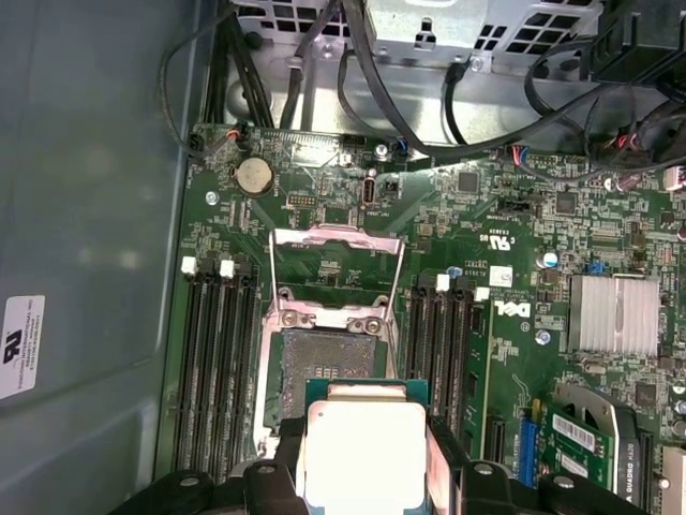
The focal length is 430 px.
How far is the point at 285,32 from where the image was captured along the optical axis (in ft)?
0.85

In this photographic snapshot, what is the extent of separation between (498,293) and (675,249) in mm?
108

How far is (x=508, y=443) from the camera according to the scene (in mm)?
236

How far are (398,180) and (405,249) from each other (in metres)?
0.04

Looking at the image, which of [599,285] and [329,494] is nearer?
[329,494]

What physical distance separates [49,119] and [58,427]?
106 millimetres

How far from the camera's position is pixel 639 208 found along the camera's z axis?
0.25 meters

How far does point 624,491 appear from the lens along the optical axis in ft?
0.55

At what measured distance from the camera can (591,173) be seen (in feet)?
0.78

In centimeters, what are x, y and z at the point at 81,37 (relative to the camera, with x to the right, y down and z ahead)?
(-9.0, -7.8, 14.6)

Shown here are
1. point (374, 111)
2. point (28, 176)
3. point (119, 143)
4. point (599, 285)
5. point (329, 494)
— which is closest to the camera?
point (28, 176)

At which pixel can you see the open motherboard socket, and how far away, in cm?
(316, 366), 23.4 cm

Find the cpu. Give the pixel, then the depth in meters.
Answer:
(359, 444), 0.147 meters

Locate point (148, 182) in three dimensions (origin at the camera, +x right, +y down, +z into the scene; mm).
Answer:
(-93, -38, 205)

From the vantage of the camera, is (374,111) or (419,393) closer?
(419,393)

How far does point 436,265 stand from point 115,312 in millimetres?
165

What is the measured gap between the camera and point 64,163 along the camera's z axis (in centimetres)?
14.3

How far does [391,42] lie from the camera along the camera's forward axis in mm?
168

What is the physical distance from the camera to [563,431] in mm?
200
